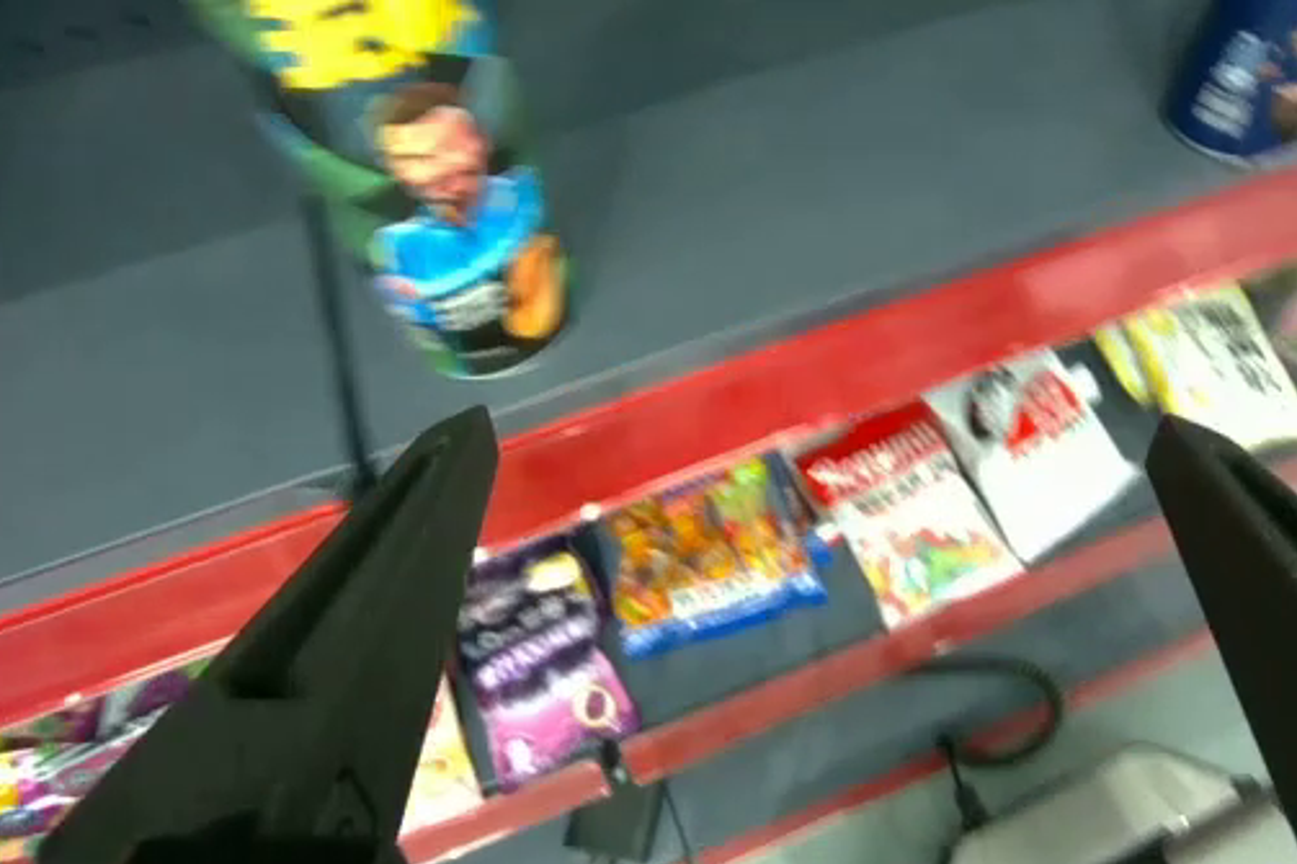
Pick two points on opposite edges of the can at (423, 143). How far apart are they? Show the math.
Actual size ≈ 6.0 cm
Edges: (326, 199), (516, 91)
Size in pixels = √((516 - 326)² + (199 - 91)²) = 219 px
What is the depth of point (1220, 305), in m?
0.790
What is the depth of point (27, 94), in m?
0.392
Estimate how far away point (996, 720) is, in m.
1.034
